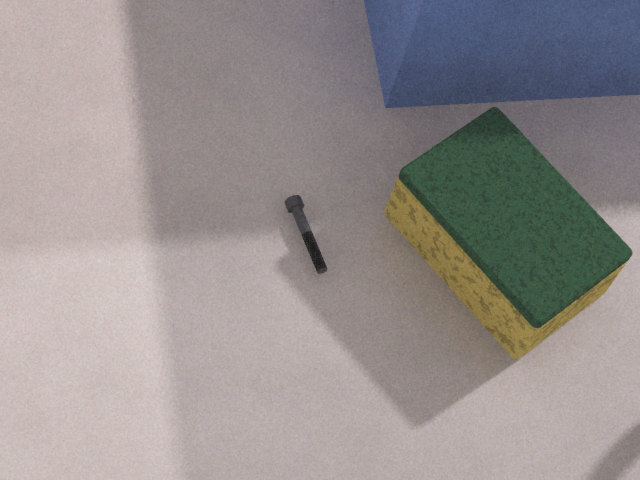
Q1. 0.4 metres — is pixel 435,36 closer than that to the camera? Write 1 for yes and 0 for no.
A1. 0

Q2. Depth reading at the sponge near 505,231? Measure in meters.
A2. 0.682 metres

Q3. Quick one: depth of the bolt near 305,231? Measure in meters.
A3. 0.706 metres

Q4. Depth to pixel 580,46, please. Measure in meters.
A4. 0.726 metres

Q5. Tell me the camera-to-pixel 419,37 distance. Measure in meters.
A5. 0.699 metres

